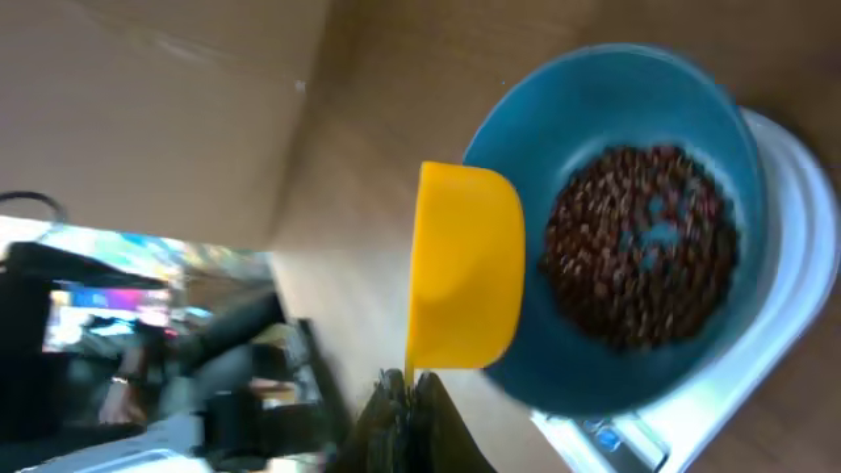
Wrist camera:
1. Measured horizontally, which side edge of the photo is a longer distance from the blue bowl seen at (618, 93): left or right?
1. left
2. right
1.
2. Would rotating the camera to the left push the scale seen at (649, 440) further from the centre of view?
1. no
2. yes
2.
